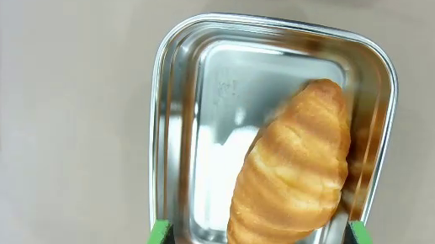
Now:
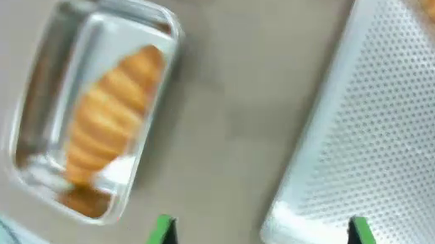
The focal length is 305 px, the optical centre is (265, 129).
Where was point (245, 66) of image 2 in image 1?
[433, 82]
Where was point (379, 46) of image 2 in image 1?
out of view
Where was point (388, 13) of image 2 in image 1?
out of view
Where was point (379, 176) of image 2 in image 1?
out of view
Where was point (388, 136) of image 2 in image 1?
out of view
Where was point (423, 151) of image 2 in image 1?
out of view
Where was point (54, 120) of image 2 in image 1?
[192, 197]
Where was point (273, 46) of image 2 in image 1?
out of view
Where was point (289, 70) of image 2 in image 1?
out of view
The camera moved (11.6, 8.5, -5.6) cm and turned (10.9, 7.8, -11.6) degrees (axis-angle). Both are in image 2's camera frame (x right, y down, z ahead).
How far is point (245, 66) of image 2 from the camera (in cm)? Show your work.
In image 1: (433, 82)
Lens distortion: too large to triangulate
Depth: about 27.4 cm
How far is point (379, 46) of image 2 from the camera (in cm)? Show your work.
In image 1: out of view, so can't triangulate
Depth: about 28.0 cm
